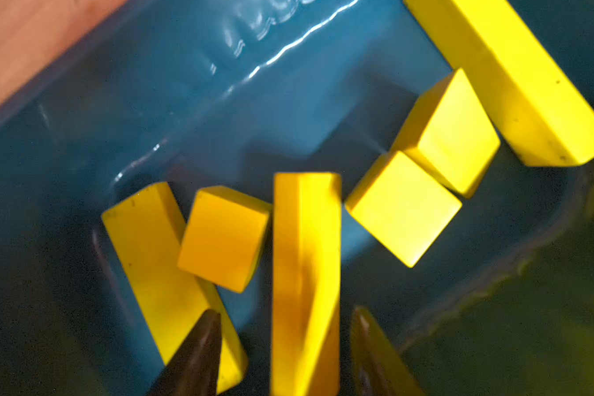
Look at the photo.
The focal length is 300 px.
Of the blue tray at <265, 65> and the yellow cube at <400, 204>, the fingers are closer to the yellow cube.
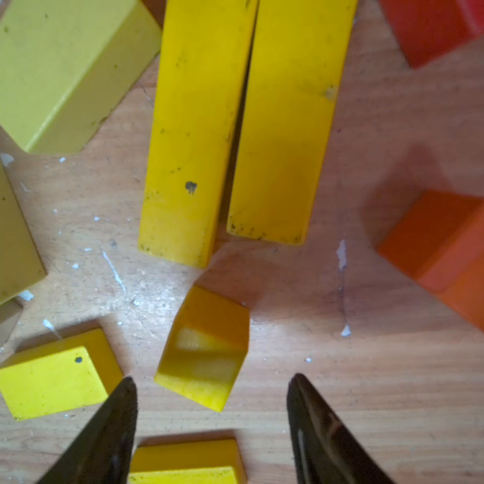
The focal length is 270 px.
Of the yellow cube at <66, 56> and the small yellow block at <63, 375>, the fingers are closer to the small yellow block.
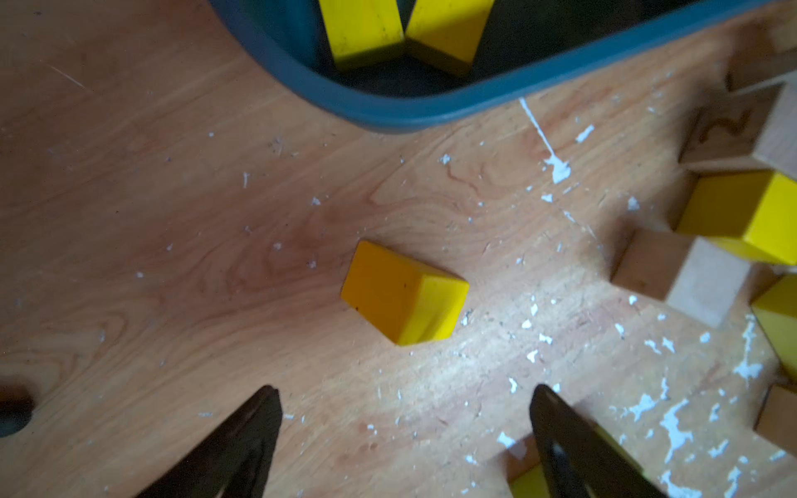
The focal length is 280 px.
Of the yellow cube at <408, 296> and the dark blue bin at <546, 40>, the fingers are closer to the yellow cube.
